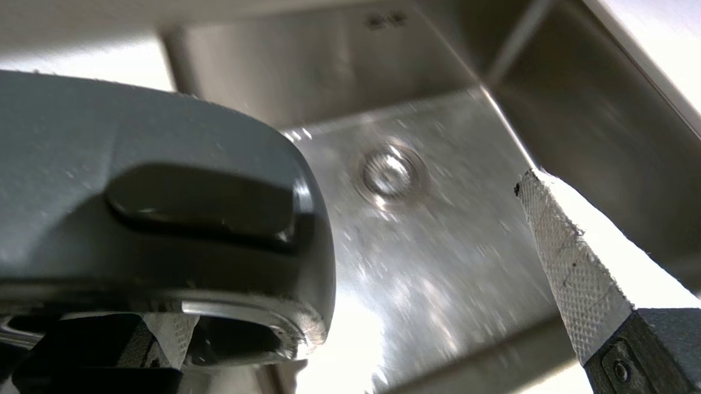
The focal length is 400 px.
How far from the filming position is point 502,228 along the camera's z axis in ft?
1.935

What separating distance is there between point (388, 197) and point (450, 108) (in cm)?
17.4

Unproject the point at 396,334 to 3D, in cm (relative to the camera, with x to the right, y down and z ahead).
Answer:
(5.7, 17.4, 49.6)

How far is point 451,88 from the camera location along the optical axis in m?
0.581

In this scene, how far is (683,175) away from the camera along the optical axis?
0.442 metres

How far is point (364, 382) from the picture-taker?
0.466 m

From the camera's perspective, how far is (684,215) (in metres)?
0.451

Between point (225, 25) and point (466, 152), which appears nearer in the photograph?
point (225, 25)

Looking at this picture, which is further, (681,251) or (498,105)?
(498,105)

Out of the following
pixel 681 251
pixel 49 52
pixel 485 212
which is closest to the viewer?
pixel 49 52

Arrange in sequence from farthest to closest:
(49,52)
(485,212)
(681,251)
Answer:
(485,212), (681,251), (49,52)

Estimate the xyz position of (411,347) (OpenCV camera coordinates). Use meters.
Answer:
(0.075, 0.188, 0.492)

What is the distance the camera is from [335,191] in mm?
563

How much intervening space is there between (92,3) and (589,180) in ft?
2.013

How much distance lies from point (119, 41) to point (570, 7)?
0.516 metres

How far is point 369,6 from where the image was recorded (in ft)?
1.381

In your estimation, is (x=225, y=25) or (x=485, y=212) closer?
(x=225, y=25)

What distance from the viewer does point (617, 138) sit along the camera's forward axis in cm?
49.4

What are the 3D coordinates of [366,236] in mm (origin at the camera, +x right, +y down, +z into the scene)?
(22, 55, 544)

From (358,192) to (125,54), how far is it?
0.328m

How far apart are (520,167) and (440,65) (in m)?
0.220

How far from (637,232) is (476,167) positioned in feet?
0.730

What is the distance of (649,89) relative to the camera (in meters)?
0.451
